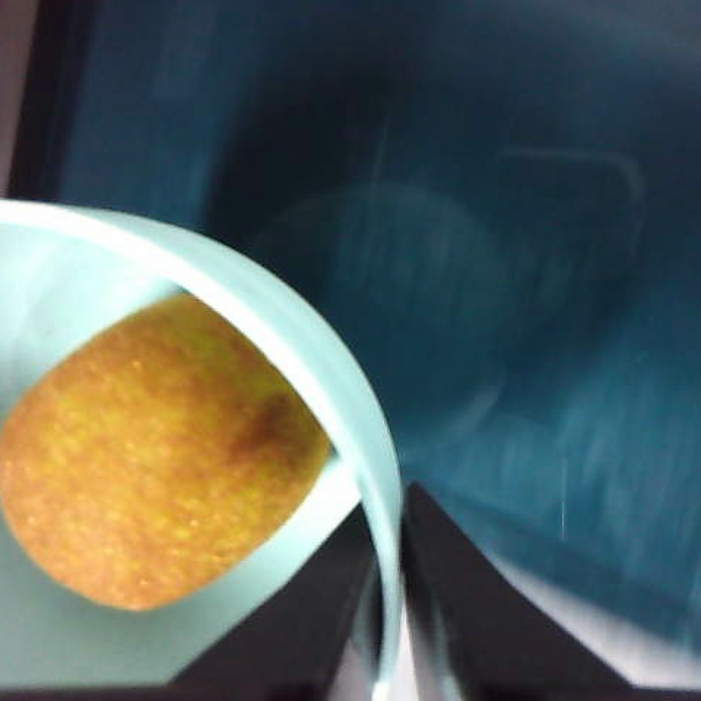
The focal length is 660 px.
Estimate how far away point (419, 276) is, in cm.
18.7
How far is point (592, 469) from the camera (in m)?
0.188
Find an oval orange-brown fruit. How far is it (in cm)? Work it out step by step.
Pixel: (162, 451)
Edges: (69, 357), (234, 564)
Size in the image = √((234 - 69)² + (564 - 357)²) = 265 px
Physical size ≈ 4.8 cm
Distance from the camera = focal length · physical size / size in the image = 660 · 4.8 / 265 = 12.0 cm
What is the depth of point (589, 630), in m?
0.199
